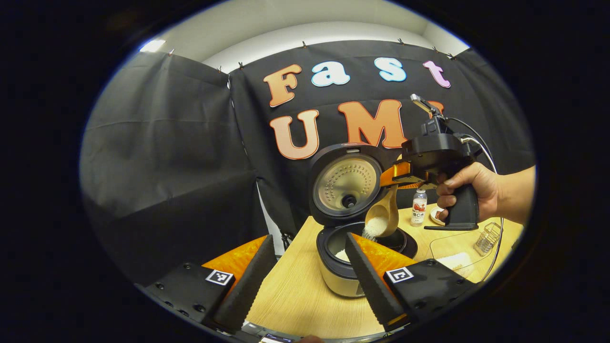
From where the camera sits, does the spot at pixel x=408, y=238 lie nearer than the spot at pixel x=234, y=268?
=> No.
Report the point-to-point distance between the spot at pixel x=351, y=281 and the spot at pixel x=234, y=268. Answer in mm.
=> About 254 mm.
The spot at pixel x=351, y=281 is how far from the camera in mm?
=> About 214 mm.
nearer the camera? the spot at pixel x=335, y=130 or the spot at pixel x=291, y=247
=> The spot at pixel x=291, y=247.
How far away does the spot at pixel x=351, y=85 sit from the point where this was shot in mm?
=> About 703 mm.
